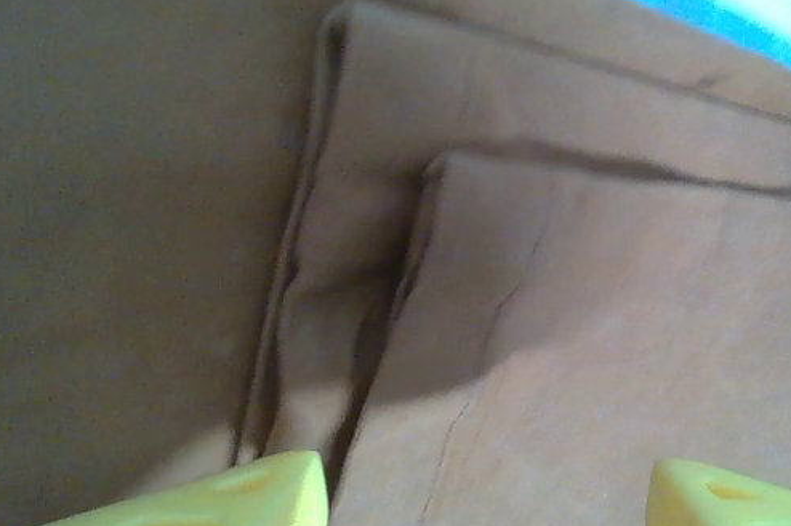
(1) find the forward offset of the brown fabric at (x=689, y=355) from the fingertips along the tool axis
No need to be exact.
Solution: Roughly 6 cm.
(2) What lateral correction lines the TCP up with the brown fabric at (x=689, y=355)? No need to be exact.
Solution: 5 cm right.
